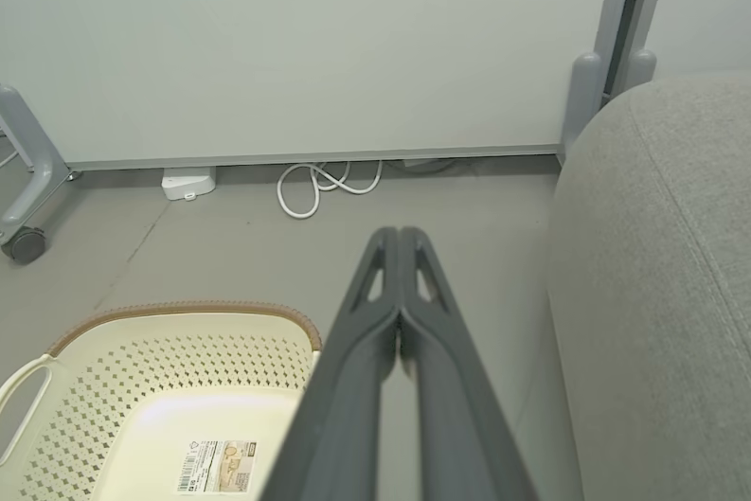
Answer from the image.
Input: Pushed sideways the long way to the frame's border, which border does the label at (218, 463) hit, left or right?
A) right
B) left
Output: A
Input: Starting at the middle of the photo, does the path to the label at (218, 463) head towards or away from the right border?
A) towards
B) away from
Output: B
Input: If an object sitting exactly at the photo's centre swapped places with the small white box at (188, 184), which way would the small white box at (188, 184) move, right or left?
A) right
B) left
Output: A
